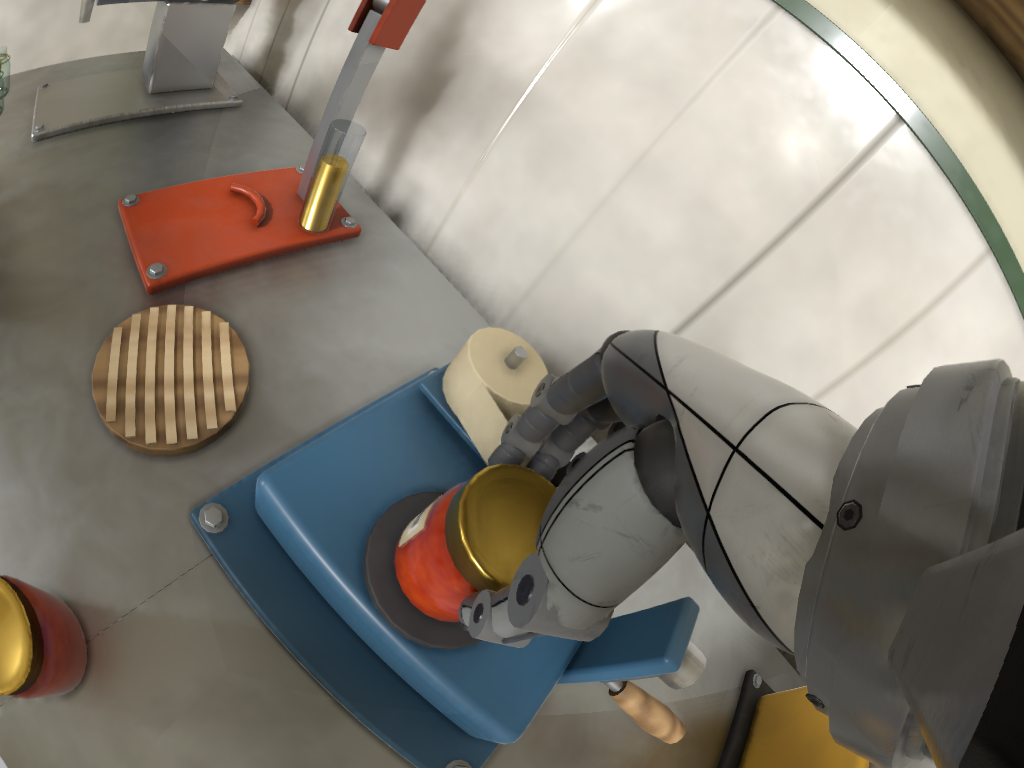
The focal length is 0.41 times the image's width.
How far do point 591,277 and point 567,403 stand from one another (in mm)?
315

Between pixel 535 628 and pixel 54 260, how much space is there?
0.485 metres

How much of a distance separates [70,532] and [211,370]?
0.542 feet

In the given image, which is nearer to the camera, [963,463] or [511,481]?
[963,463]

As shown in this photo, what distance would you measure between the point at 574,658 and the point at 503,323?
39.9 centimetres

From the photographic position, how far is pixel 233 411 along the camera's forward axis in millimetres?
263

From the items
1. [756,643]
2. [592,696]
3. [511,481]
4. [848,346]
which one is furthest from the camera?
[756,643]

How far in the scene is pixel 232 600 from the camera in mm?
203

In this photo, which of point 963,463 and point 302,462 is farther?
point 302,462

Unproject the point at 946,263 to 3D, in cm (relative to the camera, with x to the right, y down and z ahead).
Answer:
(40.4, -11.2, 23.1)

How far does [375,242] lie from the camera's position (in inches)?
18.78

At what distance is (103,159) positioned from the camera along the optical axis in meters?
0.291

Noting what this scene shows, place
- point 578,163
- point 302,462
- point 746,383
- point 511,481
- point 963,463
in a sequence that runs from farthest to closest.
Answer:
point 578,163, point 302,462, point 511,481, point 746,383, point 963,463

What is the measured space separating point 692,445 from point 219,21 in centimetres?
79.3

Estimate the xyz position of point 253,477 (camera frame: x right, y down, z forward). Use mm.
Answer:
(-176, 64, 246)

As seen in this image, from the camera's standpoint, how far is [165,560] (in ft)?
0.620

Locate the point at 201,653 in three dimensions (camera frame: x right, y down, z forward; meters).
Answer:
(-0.189, 0.164, 0.171)

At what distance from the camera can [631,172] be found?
0.377m

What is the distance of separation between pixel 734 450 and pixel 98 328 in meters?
0.415

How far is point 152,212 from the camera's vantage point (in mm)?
293

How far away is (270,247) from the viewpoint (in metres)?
0.361

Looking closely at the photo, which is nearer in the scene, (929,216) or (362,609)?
(362,609)

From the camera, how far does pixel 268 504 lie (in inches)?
7.92
